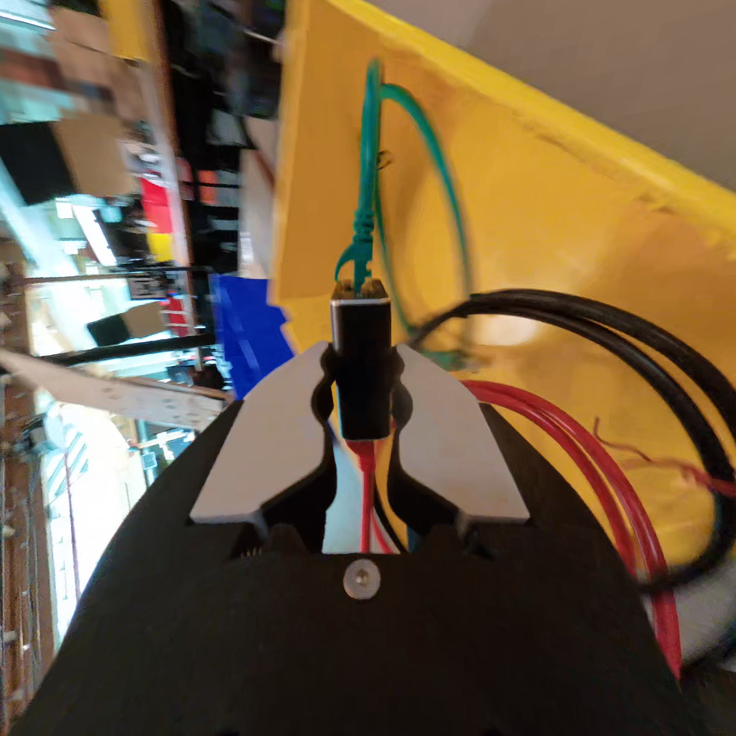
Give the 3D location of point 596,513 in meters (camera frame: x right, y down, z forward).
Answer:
(0.131, 0.084, 0.179)

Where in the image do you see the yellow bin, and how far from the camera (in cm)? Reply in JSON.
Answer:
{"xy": [559, 221], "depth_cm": 17.1}

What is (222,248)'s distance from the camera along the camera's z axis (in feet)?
6.782

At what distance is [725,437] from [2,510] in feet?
21.441

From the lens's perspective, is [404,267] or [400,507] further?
[404,267]

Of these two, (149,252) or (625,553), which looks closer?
(625,553)

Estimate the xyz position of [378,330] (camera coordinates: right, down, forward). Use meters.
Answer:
(0.004, -0.013, 0.111)

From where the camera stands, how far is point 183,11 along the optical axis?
123.8 centimetres

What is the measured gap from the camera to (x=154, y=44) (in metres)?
1.098

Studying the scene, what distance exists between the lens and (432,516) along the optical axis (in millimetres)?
68

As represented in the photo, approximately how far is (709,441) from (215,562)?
152mm

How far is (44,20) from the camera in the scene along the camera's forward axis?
9.847 feet

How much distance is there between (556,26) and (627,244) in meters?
0.115

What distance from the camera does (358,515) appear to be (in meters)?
0.446

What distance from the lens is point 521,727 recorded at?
0.121ft

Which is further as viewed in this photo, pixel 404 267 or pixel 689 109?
pixel 404 267

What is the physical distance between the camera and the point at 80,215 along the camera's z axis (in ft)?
4.943

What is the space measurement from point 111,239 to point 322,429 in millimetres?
2078

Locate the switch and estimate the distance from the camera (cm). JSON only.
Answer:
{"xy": [360, 368], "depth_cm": 11.5}
